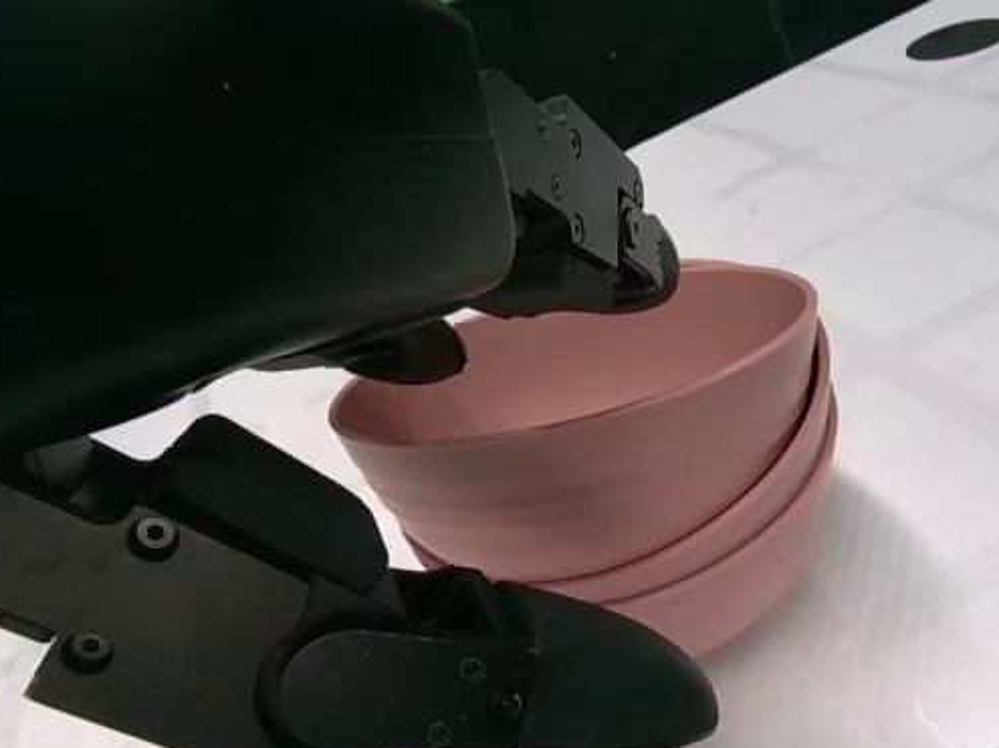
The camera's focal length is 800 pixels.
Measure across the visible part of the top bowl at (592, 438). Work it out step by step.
Real size ≈ 9.4 cm
Opposite edges: (371, 483), (809, 381)
Apparent size = √((809 − 371)² + (483 − 381)²) = 450 px
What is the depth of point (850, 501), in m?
0.246
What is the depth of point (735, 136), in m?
0.485
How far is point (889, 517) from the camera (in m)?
0.236
